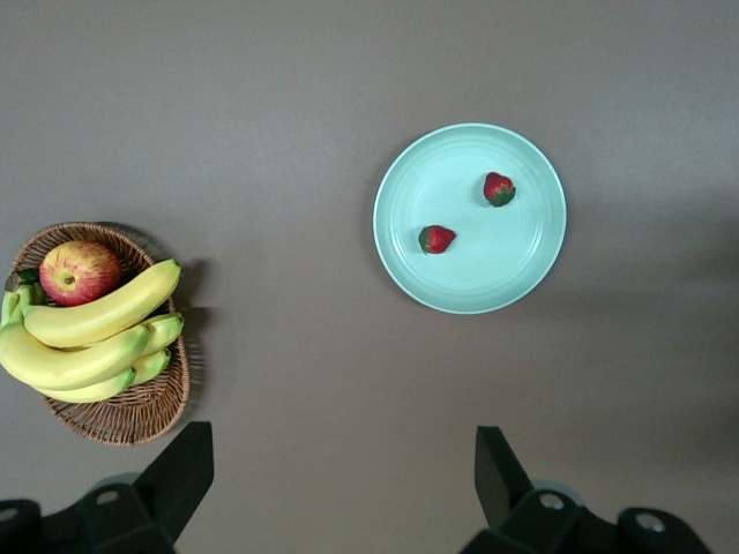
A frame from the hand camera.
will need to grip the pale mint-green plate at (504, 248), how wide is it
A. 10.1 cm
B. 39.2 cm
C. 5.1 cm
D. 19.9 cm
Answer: D
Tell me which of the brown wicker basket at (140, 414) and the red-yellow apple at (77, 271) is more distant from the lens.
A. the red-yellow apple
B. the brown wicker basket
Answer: B
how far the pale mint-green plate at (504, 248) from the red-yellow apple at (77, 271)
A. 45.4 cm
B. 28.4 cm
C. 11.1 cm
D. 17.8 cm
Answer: A
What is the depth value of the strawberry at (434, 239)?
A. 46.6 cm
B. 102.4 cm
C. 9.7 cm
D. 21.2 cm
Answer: A
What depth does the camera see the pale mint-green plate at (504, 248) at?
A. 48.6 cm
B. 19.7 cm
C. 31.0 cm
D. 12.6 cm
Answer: A
